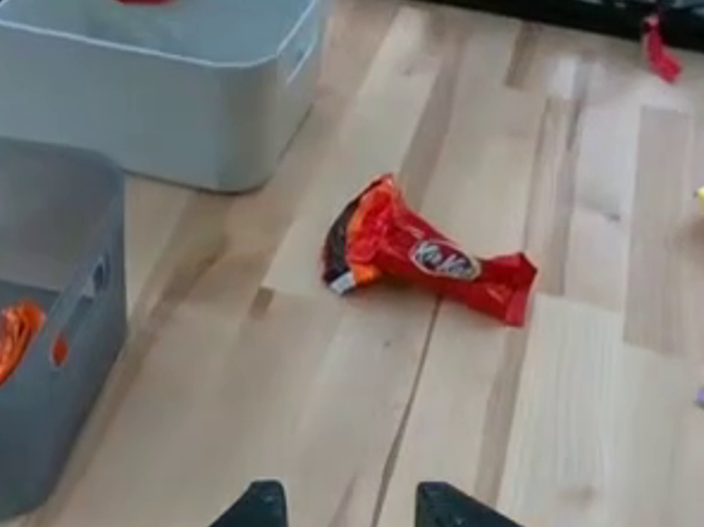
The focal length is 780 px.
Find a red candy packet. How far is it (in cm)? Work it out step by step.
Pixel: (385, 242)
Opposite edges: (332, 227), (533, 266)
Apparent size = sqrt((533 - 332)**2 + (266 - 227)**2) = 205 px
Actual size ~ 10.0 cm
Depth = focal length * actual size / apparent size = 780 * 10.0 / 205 = 38.0 cm
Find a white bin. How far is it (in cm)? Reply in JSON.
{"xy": [168, 87], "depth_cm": 37.5}
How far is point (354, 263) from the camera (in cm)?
37.3
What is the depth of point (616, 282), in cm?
39.1
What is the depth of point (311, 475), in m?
0.316
